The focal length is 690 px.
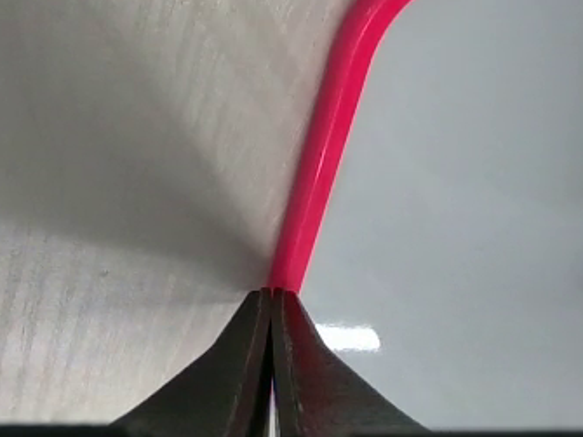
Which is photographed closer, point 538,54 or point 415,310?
point 538,54

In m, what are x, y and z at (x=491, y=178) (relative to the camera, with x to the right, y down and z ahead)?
(0.046, -0.009, 0.158)

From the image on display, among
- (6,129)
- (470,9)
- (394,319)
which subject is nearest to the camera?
(6,129)

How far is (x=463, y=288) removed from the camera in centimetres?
17.8

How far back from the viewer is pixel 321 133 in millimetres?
132

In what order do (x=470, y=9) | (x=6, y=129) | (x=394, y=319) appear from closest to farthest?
(x=6, y=129) < (x=470, y=9) < (x=394, y=319)

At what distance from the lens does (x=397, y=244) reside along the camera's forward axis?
0.521 feet

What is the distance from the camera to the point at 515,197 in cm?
16.6

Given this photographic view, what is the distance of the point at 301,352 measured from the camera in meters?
0.104

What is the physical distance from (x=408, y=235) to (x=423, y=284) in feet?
0.061

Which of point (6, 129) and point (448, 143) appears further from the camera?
point (448, 143)

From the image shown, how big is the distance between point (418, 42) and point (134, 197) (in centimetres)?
6.0

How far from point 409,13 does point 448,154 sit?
35 millimetres

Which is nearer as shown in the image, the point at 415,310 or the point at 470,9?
the point at 470,9

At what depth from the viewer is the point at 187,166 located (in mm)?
125

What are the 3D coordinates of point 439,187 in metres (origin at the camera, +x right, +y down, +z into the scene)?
(0.033, -0.007, 0.153)

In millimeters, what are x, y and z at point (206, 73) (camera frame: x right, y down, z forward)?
(-15, -24, 116)

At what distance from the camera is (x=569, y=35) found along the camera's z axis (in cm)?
14.3

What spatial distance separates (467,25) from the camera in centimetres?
13.1

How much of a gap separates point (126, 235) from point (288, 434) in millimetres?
66

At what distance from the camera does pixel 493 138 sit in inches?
5.96

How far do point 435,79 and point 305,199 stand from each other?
0.035m

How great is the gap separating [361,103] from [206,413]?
0.072 m
